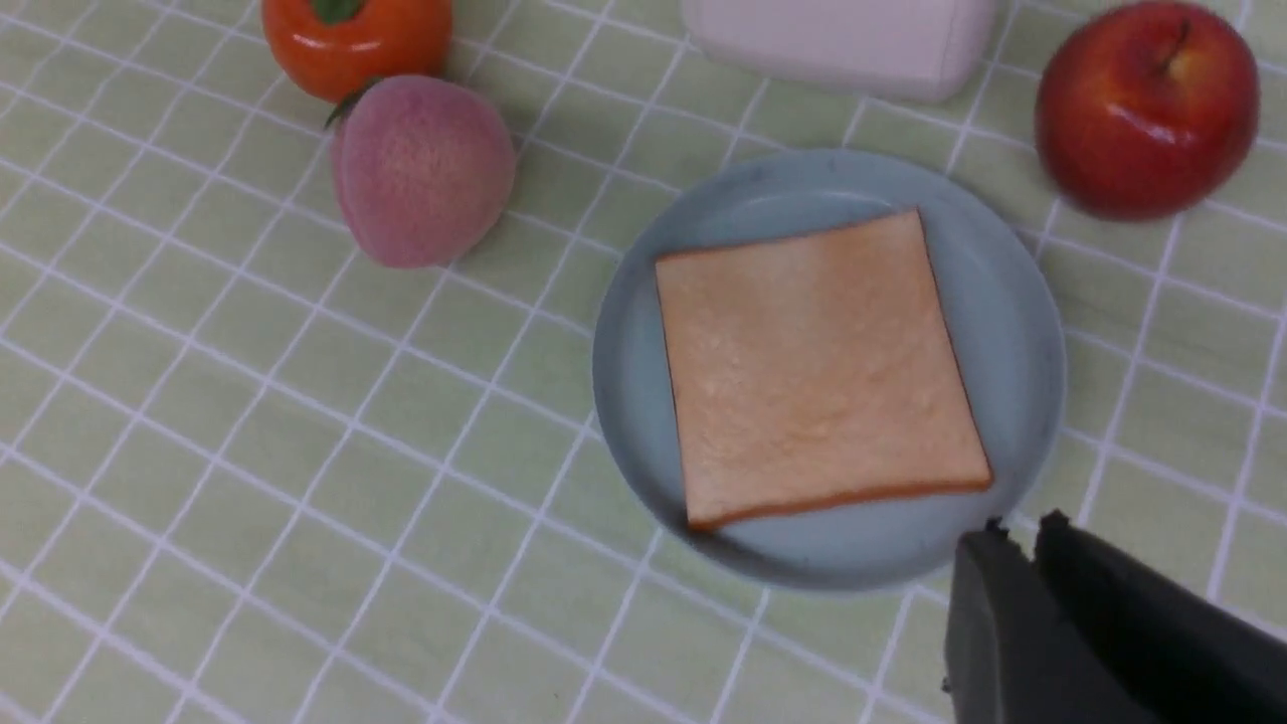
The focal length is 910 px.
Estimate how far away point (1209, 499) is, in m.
0.340
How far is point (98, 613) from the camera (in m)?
0.389
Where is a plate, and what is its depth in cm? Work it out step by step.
Location: (865, 546)
Edge pixels: (650, 513), (1004, 223)
Apparent size = √((1004 − 650)² + (513 − 223)²) = 458 px
Actual size ≈ 18.7 cm
Distance from the camera = focal length × actual size ÷ apparent size = 910 × 18.7 ÷ 458 = 37.2 cm
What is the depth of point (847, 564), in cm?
34.7
